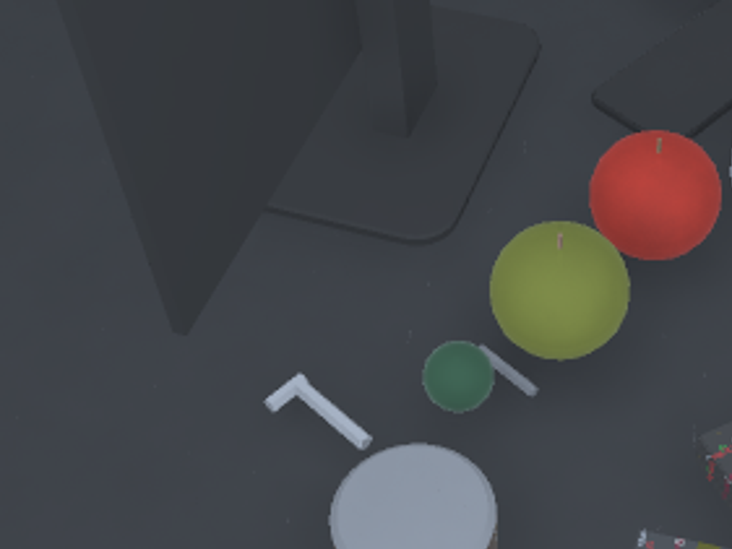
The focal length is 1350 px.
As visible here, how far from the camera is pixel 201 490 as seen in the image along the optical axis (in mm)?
746

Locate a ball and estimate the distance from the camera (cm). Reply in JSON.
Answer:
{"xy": [457, 375], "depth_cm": 73.2}

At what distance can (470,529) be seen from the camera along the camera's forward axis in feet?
2.201

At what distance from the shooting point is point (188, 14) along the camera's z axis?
0.643 metres

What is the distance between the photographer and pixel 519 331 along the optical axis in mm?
743

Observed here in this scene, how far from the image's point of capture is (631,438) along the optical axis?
28.97 inches

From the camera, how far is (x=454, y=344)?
745 mm

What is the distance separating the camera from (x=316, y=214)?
0.860m

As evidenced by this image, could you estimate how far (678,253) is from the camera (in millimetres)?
790

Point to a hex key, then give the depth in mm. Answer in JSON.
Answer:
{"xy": [319, 407], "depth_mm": 764}
